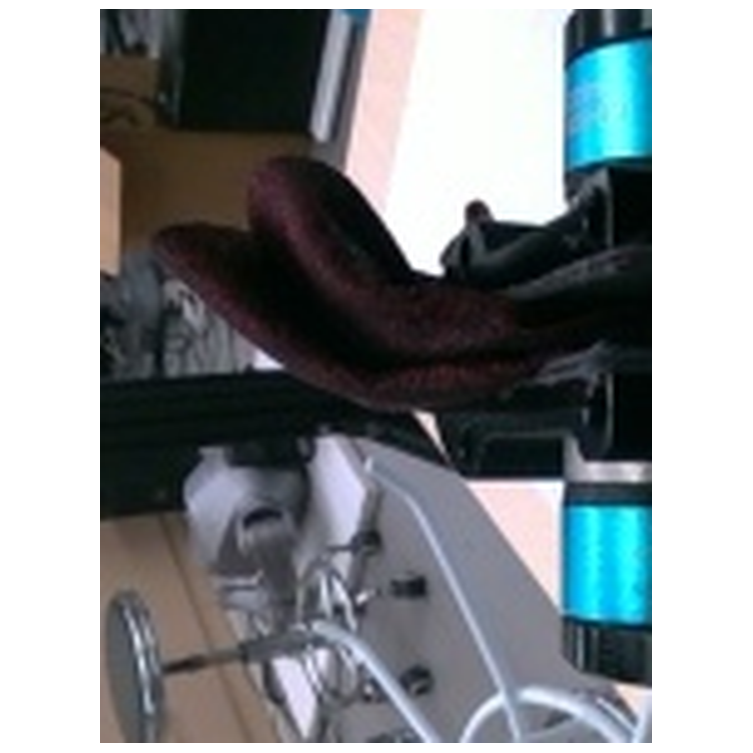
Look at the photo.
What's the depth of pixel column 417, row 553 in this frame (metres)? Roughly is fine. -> 2.2 m.
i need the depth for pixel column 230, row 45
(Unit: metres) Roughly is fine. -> 2.3 m or so.
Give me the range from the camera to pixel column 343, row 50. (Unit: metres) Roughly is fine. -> The depth is 2.3 m.
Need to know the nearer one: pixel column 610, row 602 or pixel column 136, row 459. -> That's pixel column 610, row 602.
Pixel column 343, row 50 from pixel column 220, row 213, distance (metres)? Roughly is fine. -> It comes to 0.5 m.
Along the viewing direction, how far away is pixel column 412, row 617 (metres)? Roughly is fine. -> 2.2 m.
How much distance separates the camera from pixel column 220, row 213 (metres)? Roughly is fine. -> Somewhere near 2.6 m.
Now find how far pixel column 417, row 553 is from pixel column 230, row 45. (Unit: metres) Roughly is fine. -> The distance is about 1.1 m.
